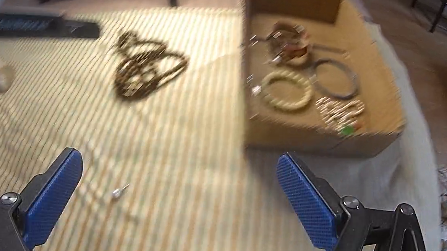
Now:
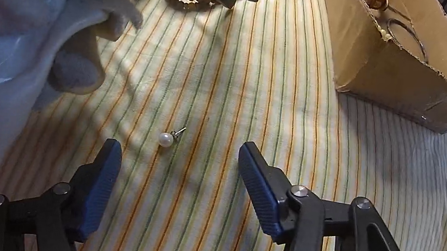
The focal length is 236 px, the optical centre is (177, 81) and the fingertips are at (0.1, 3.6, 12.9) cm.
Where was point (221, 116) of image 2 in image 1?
[150, 176]
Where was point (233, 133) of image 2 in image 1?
[158, 186]
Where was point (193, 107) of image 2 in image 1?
[132, 171]
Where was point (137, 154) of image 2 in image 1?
[100, 202]
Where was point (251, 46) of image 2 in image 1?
[174, 122]
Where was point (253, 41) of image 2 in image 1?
[175, 117]
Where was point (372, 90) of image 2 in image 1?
[271, 143]
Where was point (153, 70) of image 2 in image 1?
[107, 148]
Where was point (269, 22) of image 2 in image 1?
[190, 99]
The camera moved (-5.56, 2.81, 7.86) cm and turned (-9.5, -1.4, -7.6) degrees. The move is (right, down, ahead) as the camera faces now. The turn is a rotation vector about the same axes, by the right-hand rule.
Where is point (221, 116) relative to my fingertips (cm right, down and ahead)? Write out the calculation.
In image 1: (150, 176)
Lens distortion: small
Without the rotation = (150, 176) rotated by (9.5, 1.4, 7.6) degrees = (148, 129)
Disparity in x = 148 - 221 = -73 px
Pixels from centre = 148 - 177 = -29 px
Depth = (focal length · move right - pixels from centre · move ahead) / disparity = (236 · (-5.56) - (-29) · 7.86) / (-73) = (-1312.16 - (-227.94)) / (-73) = -1084.22 / (-73) = 14.9 cm
Right of the camera = (x - centre x) · depth / focal length = (221 - 177) · 14.9 / 236 = 2.8 cm
Down from the camera = (y - centre y) · depth / focal length = (116 - 81) · 14.9 / 236 = 2.2 cm
Offset = (right, down, depth) - fingertips = (2.8, 2.2, 14.9) - (0.1, 3.6, 12.9) = (2.7, -1.4, 2.0) cm
Between the fingers? no
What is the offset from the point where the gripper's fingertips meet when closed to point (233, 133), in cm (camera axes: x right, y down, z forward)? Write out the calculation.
In image 1: (158, 186)
Lens distortion: small
Without the rotation = (158, 186) rotated by (9.5, 1.4, 7.6) degrees = (154, 139)
Disparity in x = 154 - 233 = -79 px
Pixels from centre = 154 - 177 = -23 px
Depth = (focal length · move right - pixels from centre · move ahead) / disparity = (236 · (-5.56) - (-23) · 7.86) / (-79) = (-1312.16 - (-180.78)) / (-79) = -1131.38 / (-79) = 14.3 cm
Right of the camera ≈ 3.5 cm
Down from the camera ≈ 3.3 cm
Offset = (right, down, depth) - fingertips = (3.5, 3.3, 14.3) - (0.1, 3.6, 12.9) = (3.4, -0.3, 1.4) cm
Between the fingers? maybe
